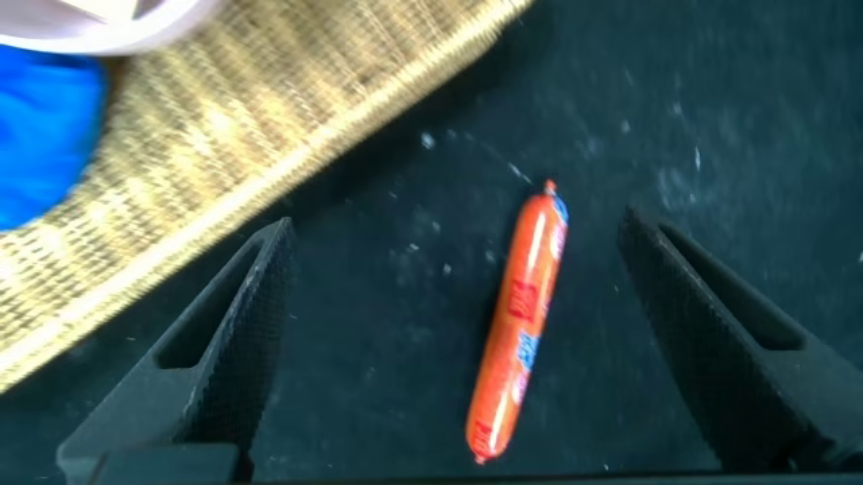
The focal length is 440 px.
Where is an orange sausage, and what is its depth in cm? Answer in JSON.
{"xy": [541, 229], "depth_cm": 25.0}
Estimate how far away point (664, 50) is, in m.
0.271
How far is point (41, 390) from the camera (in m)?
0.256
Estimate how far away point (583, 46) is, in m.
0.266
